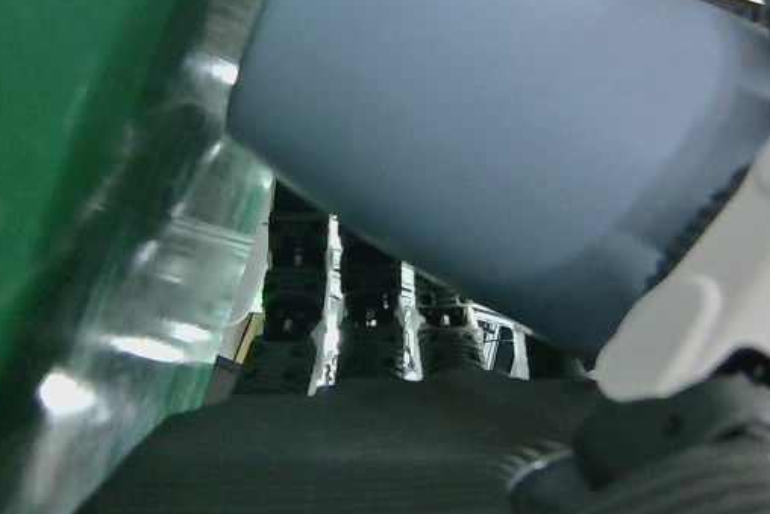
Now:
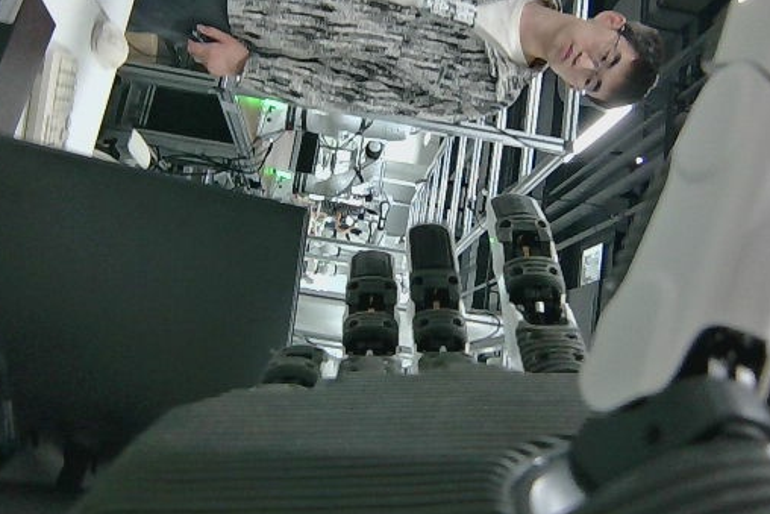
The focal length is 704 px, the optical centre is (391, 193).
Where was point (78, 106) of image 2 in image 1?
hidden
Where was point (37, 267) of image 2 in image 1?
hidden
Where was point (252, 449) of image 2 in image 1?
on the gripper
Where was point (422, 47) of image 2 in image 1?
hidden
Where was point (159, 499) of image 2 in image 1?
on the gripper
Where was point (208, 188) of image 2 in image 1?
hidden
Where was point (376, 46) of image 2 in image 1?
hidden
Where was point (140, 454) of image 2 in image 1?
on the gripper
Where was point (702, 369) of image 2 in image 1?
on the gripper
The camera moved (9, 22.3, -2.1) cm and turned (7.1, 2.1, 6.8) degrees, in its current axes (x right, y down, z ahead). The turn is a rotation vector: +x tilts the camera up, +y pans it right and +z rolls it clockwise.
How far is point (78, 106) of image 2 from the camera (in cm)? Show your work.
Same point in image 1: hidden, so can't triangulate
Depth ≈ 108.5 cm
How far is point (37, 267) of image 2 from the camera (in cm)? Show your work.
Same point in image 1: hidden, so can't triangulate
Depth ≈ 53.0 cm
